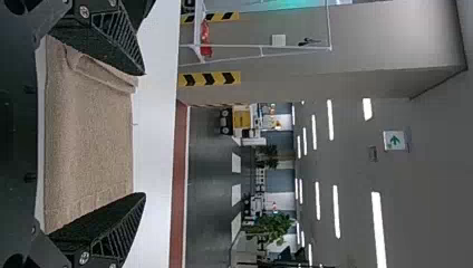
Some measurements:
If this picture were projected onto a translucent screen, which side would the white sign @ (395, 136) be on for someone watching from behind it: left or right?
Left

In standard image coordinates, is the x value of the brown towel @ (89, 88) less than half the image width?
Yes

